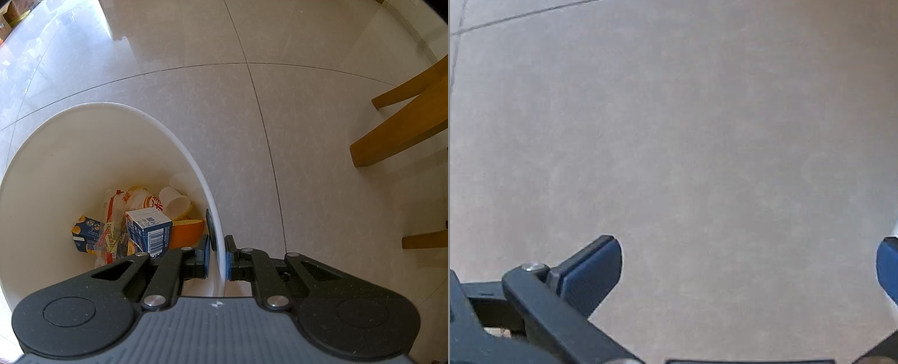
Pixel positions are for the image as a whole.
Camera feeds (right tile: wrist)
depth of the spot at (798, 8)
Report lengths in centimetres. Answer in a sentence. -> The distance from the camera to the spot at (798, 8) is 51.6 centimetres.
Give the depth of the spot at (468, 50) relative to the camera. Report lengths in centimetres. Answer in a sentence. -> The range from the camera to the spot at (468, 50) is 53.7 centimetres.
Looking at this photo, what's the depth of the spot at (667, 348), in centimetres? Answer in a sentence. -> Measured from the camera, the spot at (667, 348) is 41.9 centimetres away.
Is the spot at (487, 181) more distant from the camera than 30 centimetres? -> Yes.
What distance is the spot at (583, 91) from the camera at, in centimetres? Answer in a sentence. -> The z-distance from the camera to the spot at (583, 91) is 50.4 centimetres.
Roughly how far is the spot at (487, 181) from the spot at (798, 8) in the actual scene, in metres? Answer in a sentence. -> The spot at (798, 8) lies at a distance from the spot at (487, 181) of about 0.443 metres.
